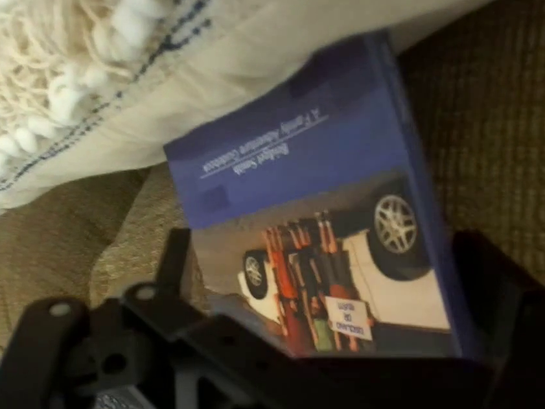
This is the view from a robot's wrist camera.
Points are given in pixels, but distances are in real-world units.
Determine the distance from the point at [43, 321] to the point at [160, 124]. Spell it out.
Eleven centimetres
Range to the point at [43, 321]? Spell it out.
Ten centimetres
Range to the point at [50, 253]? Spell it out.
Forty-five centimetres
